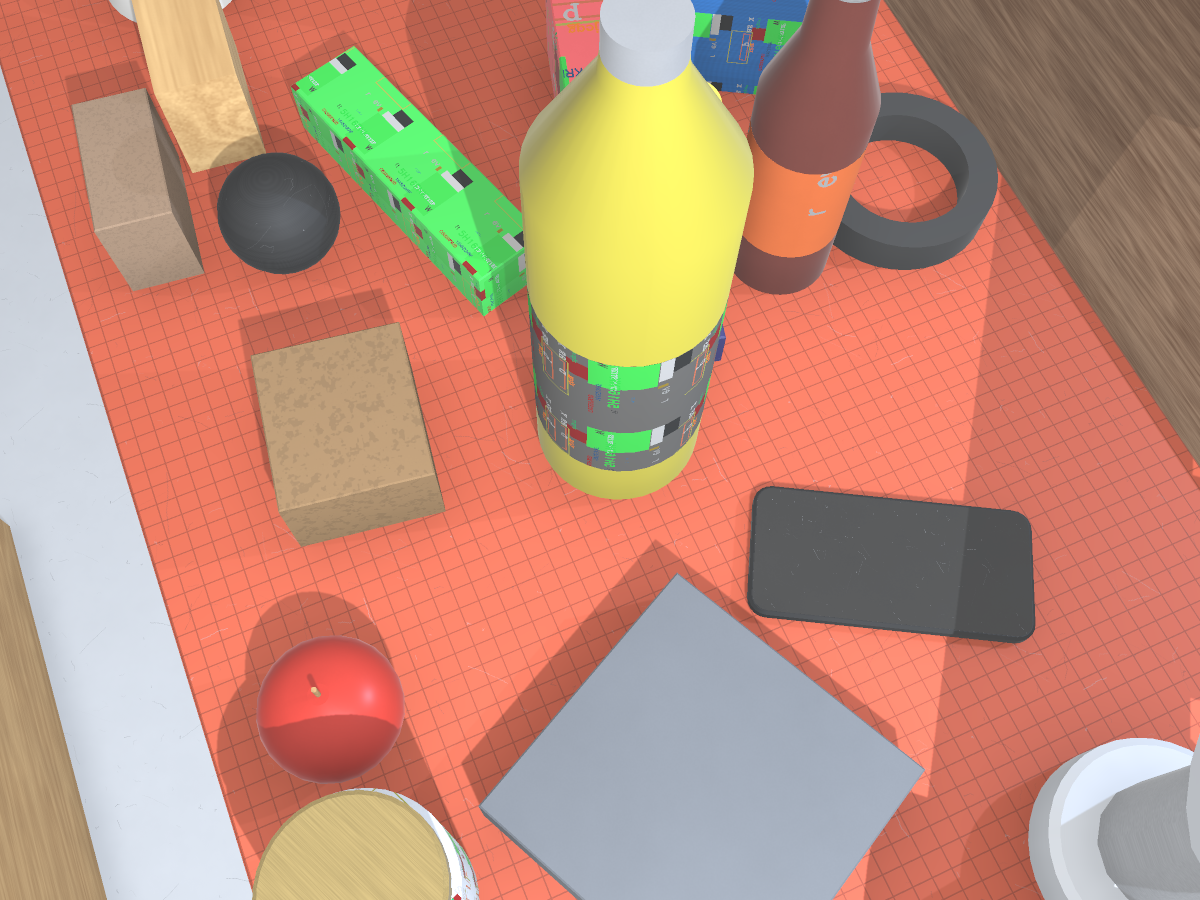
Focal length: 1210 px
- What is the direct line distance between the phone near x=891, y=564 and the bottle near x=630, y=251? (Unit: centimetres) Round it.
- Roughly 27 cm.
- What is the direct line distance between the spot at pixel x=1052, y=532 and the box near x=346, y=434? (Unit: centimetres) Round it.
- Roughly 37 cm.
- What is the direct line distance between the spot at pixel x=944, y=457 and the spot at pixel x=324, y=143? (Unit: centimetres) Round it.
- Roughly 41 cm.
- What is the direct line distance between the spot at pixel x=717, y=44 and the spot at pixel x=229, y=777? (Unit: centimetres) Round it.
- Roughly 49 cm.
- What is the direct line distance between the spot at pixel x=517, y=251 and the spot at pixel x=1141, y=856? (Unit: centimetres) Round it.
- Roughly 42 cm.
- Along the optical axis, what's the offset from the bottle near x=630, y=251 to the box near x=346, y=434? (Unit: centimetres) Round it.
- About 17 cm.
